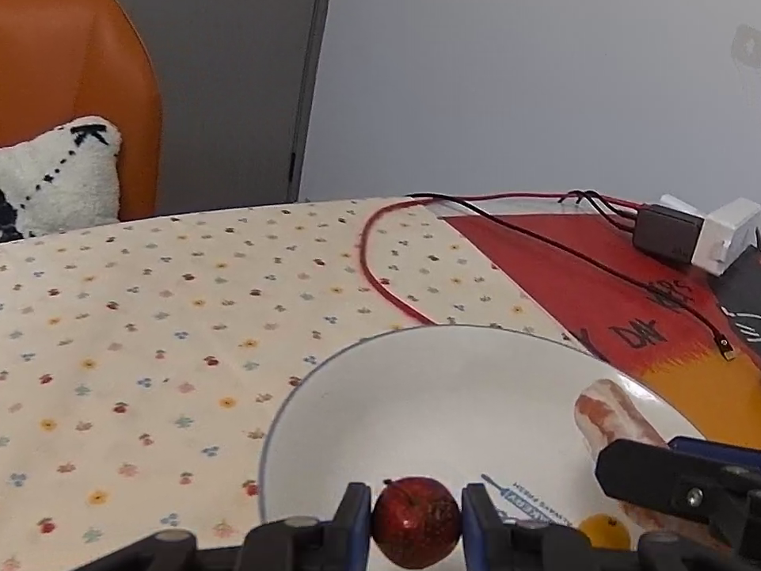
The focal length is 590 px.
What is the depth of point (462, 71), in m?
1.16
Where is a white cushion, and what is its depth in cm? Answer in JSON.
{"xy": [59, 180], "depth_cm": 59.4}
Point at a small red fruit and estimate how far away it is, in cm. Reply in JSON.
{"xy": [416, 527], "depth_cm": 13.9}
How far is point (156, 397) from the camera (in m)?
0.27
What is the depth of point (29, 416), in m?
0.23
